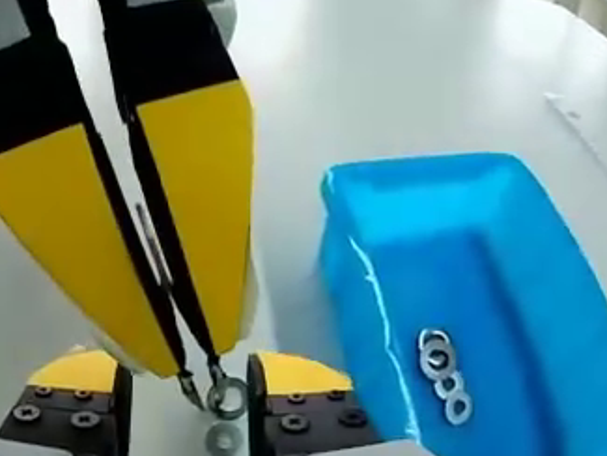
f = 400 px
- how far away is the spot at pixel (x=355, y=348) from the camera in this shot
Use inches. Return JSON.
- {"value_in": 6.2}
- In terms of distance to the camera, which is greater: the spot at pixel (x=342, y=49) or the spot at pixel (x=301, y=322)? Return JSON.
- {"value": "spot at pixel (x=342, y=49)"}
- Does the spot at pixel (x=239, y=348) lie farther from the camera than the spot at pixel (x=129, y=279)? Return JSON.
- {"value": true}
- Give the depth of the spot at pixel (x=152, y=298) relative to the camera. Use inches. Return JSON.
- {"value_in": 2.4}
